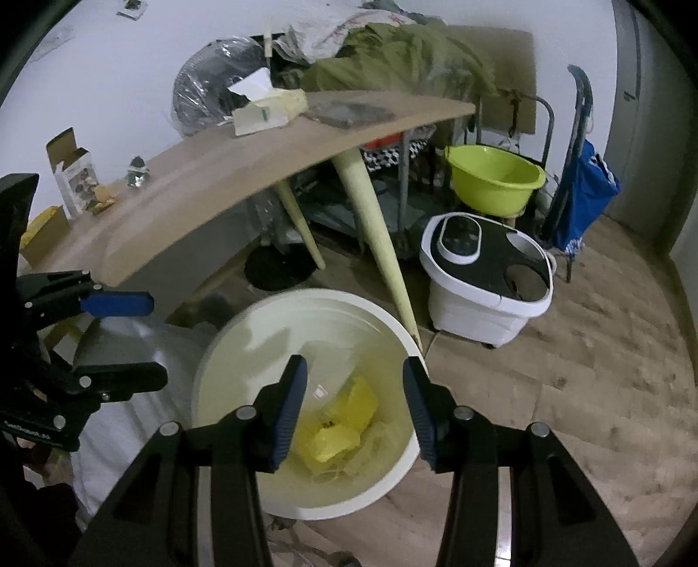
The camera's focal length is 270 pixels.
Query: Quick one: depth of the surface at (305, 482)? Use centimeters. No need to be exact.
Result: 24
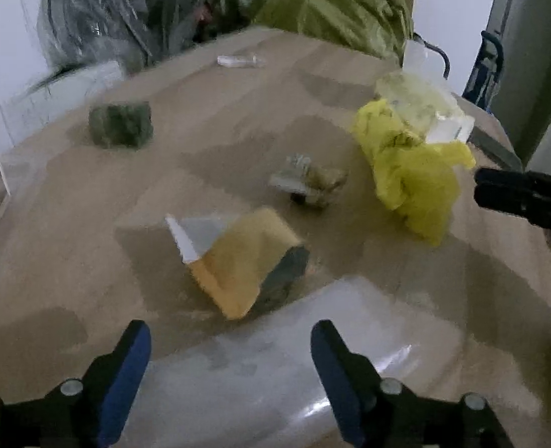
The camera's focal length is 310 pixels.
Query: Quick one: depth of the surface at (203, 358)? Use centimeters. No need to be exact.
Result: 14
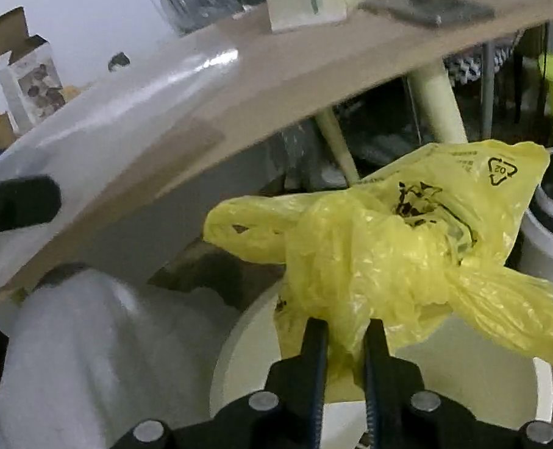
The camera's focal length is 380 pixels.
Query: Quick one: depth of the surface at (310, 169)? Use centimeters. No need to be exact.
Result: 115
